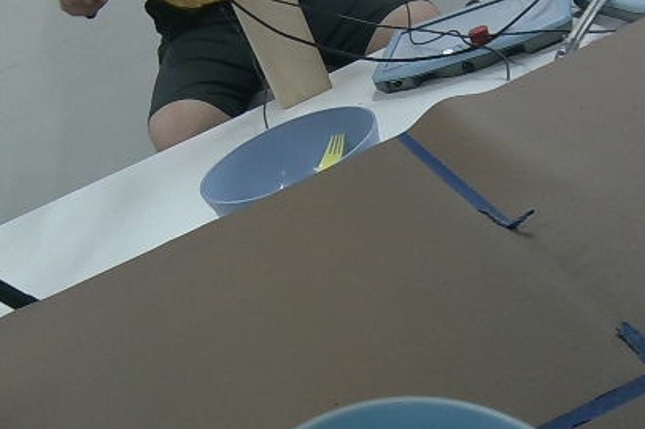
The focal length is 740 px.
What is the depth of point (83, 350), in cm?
54.6
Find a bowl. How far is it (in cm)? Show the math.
Location: (285, 153)
Edges: (202, 193), (372, 114)
Size in pixels = sqrt((372 - 202)^2 + (193 - 114)^2) = 187 px
Physical size ≈ 19.3 cm
Distance from the camera = focal length * physical size / size in pixels = 740 * 19.3 / 187 = 76.4 cm
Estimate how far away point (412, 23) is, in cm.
128.9
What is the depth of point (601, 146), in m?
0.515
